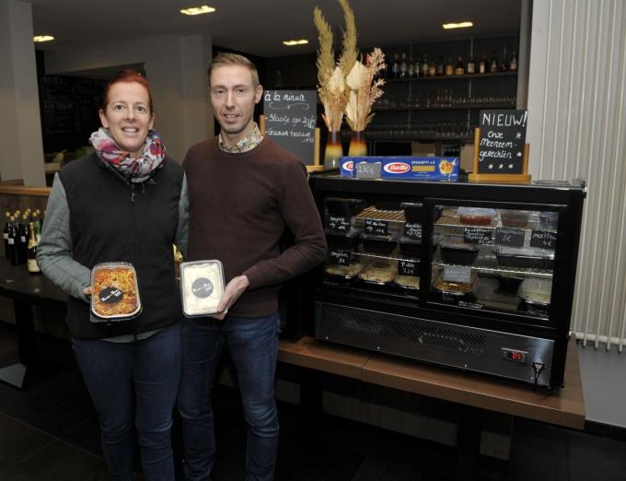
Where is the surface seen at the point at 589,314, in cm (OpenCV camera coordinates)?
(145, 39, 263)

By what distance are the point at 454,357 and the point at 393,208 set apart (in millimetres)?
648

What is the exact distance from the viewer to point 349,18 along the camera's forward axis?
6.97ft

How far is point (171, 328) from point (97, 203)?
49cm

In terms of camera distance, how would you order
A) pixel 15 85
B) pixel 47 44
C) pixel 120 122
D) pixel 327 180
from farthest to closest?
1. pixel 47 44
2. pixel 15 85
3. pixel 327 180
4. pixel 120 122

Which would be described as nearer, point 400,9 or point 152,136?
point 152,136

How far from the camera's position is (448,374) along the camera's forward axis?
1930 millimetres

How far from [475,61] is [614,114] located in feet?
15.5

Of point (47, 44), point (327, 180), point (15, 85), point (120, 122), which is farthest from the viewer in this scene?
point (47, 44)

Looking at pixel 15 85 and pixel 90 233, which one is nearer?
pixel 90 233

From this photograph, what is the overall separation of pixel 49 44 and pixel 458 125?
605cm

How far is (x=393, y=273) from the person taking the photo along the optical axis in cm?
211

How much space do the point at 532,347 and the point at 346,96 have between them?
131 centimetres

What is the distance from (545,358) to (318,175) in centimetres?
108

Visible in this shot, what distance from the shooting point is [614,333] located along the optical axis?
2604 millimetres

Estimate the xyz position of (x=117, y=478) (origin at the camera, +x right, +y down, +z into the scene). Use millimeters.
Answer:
(-723, 879, 1849)

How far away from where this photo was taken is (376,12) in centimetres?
527

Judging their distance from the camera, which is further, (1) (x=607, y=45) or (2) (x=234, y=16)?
(2) (x=234, y=16)

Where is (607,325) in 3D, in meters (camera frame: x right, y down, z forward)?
(1.53, 0.44, 2.61)

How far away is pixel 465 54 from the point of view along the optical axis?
679 cm

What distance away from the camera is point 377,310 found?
2.01 meters

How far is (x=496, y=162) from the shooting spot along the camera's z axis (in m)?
1.87

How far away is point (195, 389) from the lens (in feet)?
6.06
